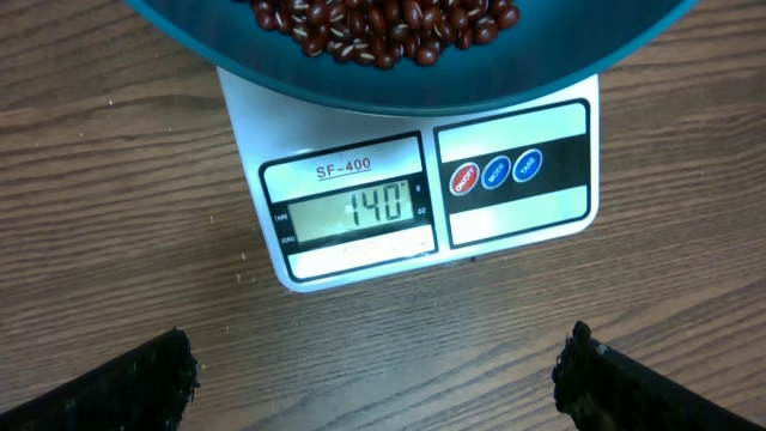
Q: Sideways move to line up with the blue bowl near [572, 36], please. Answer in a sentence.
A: The left-right offset of the blue bowl with respect to the end effector is 5.1 cm to the right.
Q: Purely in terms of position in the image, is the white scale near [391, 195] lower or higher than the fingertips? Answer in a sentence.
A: In the image, the white scale near [391, 195] appears higher than the fingertips.
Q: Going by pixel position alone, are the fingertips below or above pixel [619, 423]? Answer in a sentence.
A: The fingertips appear above pixel [619, 423] in the picture.
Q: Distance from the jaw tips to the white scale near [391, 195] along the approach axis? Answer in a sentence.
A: Looking down the gripper's axis, the fingertips are behind the white scale by 8.7 cm.
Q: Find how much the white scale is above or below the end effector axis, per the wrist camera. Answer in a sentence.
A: In the tool frame, the up-or-down offset from the tool line to the white scale is 0.5 cm up.
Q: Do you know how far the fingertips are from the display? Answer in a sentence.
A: The display sits 8.5 cm from the gripper's fingertips.
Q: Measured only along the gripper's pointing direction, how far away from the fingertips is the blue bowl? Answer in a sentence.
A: The forward offset of the blue bowl from the gripper's fingertips along the gripper's axis is 4.5 cm.
